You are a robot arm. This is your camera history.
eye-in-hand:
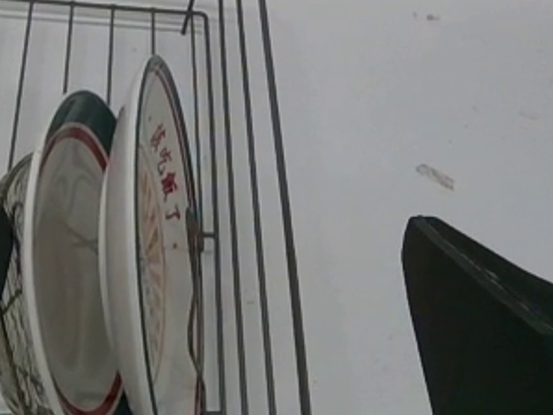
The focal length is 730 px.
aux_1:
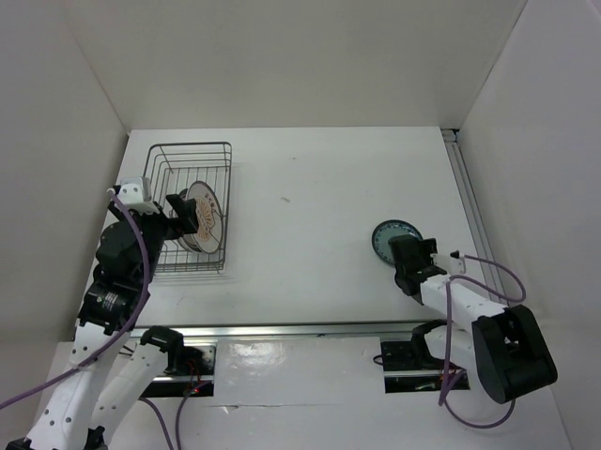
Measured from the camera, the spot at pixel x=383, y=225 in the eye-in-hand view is 52.2 centimetres away.
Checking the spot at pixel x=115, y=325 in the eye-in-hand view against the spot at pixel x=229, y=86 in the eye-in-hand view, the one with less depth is the spot at pixel x=115, y=325 in the eye-in-hand view.
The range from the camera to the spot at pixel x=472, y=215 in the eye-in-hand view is 54.4 centimetres.
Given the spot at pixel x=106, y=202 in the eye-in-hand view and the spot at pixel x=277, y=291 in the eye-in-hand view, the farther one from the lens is the spot at pixel x=277, y=291 in the eye-in-hand view.
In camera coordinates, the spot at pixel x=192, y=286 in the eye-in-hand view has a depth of 43.8 centimetres.
